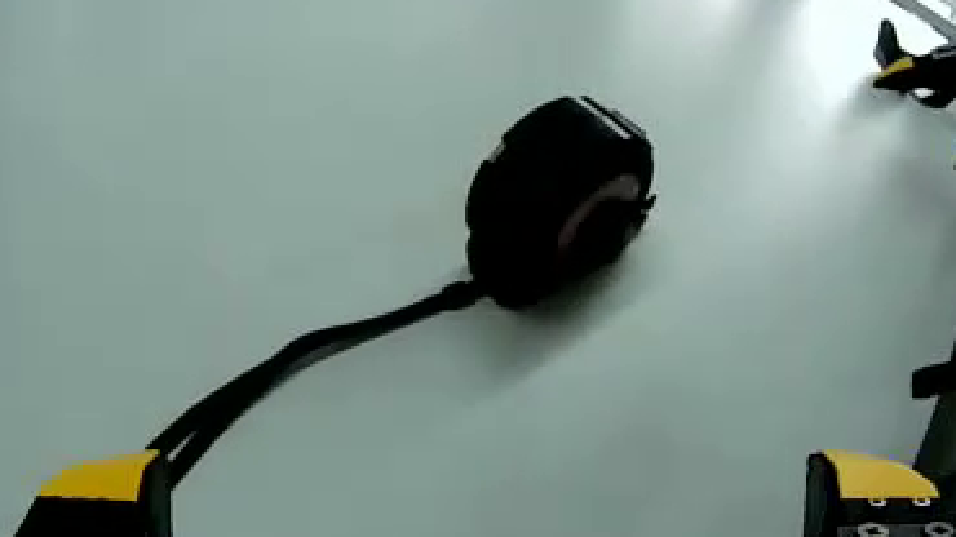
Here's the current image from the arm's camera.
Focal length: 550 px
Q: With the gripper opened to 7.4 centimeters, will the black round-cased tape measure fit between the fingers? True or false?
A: False.
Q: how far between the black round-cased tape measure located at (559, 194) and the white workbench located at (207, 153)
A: 22.0 centimeters.
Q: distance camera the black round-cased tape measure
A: 21.0 centimeters.
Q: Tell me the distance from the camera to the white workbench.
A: 29.6 centimeters.
